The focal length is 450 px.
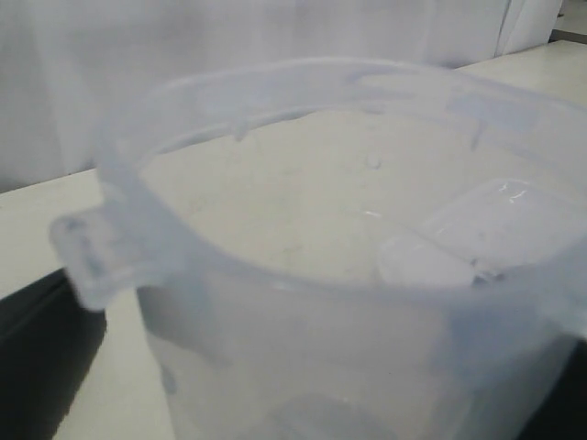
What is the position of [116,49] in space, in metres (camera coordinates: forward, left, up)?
(0.388, 0.150, 0.128)

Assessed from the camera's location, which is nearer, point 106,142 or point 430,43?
point 106,142

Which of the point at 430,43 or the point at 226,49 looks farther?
the point at 430,43

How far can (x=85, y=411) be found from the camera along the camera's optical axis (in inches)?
8.29

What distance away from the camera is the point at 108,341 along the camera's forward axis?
24.5 centimetres

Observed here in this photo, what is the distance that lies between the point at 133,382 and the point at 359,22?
48.4cm

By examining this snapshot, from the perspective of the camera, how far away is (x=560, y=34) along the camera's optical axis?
37.27 inches

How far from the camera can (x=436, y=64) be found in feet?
2.26

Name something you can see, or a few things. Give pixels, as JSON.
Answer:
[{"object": "container", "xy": [303, 303]}]

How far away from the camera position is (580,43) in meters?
0.89

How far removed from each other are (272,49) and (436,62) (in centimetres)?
31.2

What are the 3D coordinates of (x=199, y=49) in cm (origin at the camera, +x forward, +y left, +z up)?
(43.6, 8.9, 14.5)

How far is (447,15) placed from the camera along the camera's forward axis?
658 millimetres

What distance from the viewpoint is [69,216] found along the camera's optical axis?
1.137 ft

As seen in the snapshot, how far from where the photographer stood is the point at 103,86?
0.39m

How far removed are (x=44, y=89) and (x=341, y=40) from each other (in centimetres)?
33.6

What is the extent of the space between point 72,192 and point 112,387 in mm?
207
